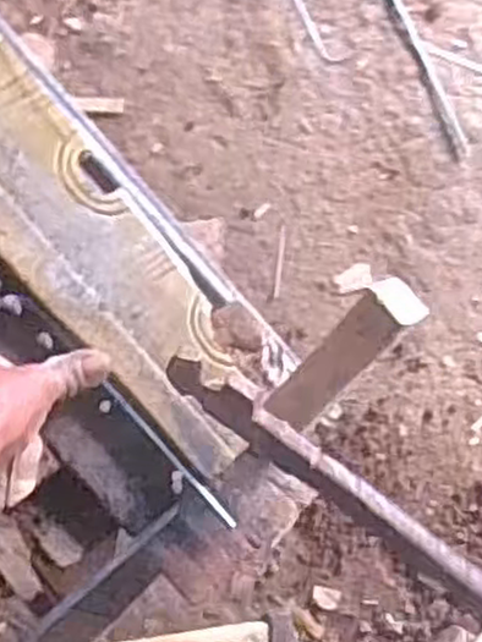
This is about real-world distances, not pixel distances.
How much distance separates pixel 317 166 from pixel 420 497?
0.533 metres

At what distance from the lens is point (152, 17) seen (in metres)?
1.417

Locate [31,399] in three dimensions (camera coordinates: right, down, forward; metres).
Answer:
(-0.114, 0.043, 0.493)

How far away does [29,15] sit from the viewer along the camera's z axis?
1402 mm

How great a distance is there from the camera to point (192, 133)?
140.0cm

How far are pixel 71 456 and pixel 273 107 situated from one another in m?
0.964

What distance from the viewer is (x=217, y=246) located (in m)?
1.369

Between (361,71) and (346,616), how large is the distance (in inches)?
33.15

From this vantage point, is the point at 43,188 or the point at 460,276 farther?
the point at 460,276

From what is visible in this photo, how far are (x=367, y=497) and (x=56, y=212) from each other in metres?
0.266

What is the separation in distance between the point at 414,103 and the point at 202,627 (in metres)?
0.866

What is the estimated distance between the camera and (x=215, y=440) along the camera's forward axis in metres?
0.557

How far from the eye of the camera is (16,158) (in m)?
0.572

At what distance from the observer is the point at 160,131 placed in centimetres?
139.6

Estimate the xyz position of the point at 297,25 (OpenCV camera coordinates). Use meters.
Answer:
(0.088, -0.446, 1.431)

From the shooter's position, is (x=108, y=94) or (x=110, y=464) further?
(x=108, y=94)

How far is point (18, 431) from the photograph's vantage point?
1.563 ft

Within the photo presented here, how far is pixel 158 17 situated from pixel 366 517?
0.820m

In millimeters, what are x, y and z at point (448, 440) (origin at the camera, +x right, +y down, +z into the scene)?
(326, 188, 1388)

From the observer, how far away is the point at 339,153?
4.644 feet
